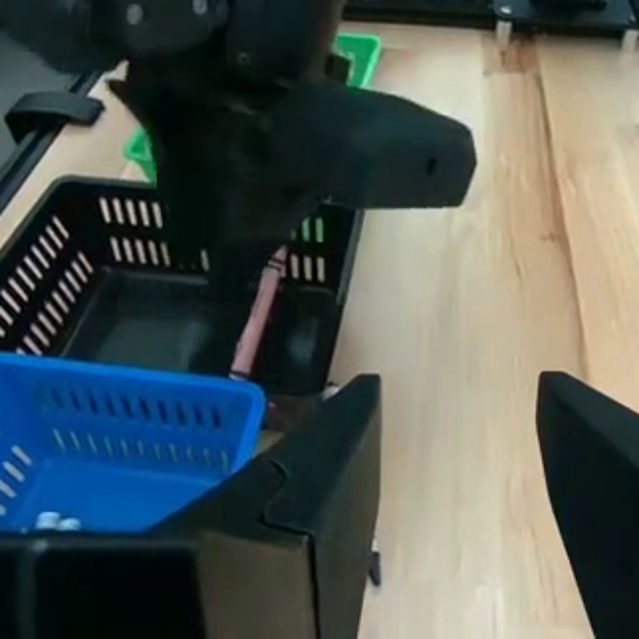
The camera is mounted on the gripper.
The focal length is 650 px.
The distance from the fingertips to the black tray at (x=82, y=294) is eleven inches.
